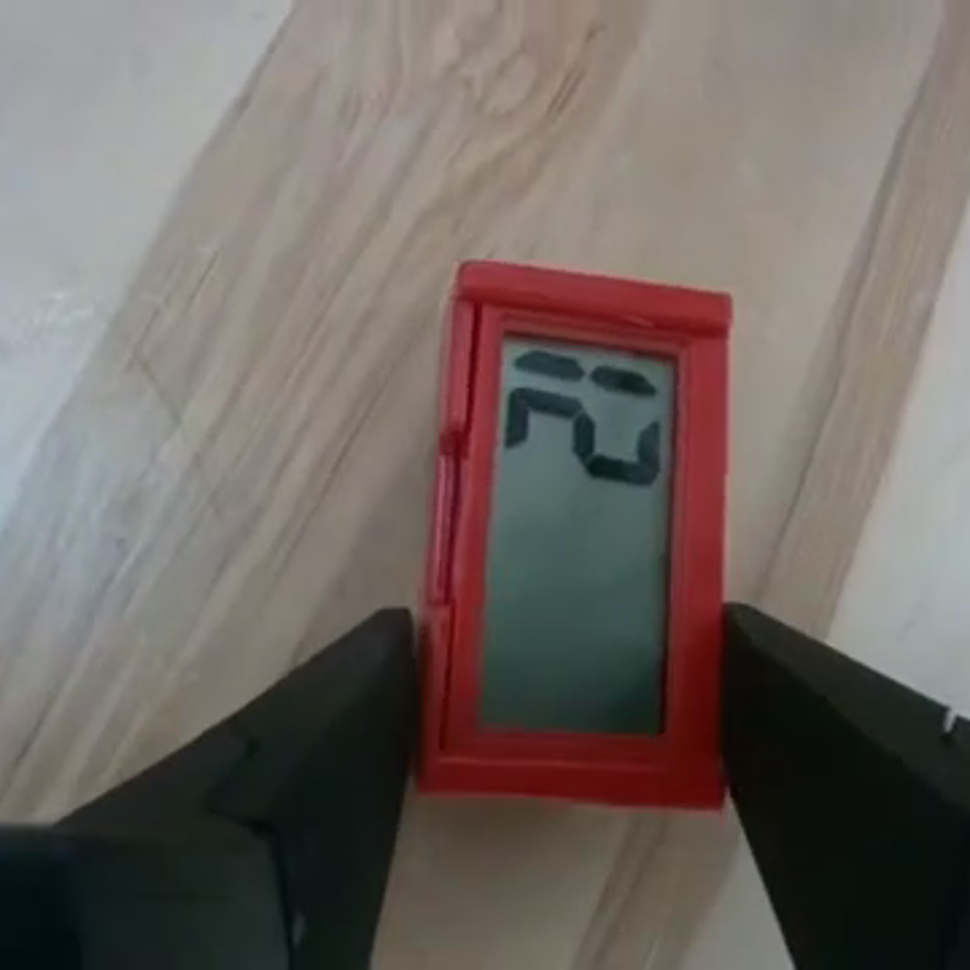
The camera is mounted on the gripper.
[INFO] the red clock width (real): 33 mm.
[INFO] the red clock longest visible dimension: 57 mm.
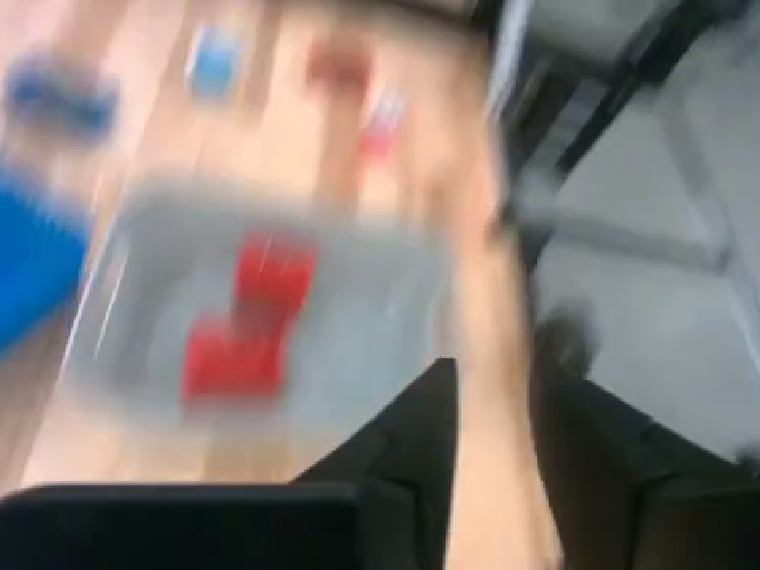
[INFO] the red plug block located at [231, 357] width (real): 55 mm.
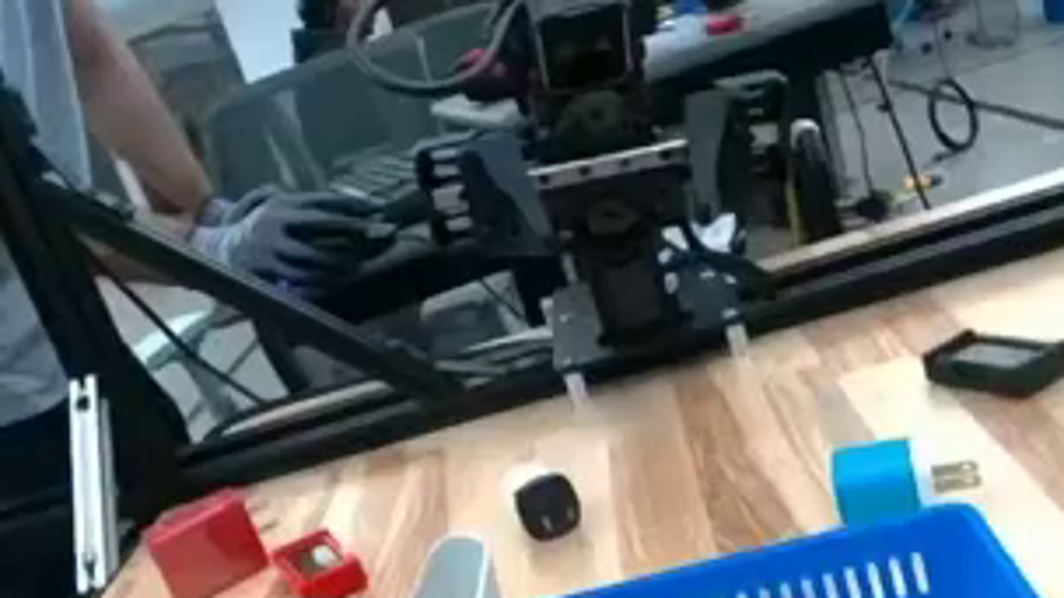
[INFO] the red block located at [208, 547] width (real): 54 mm.
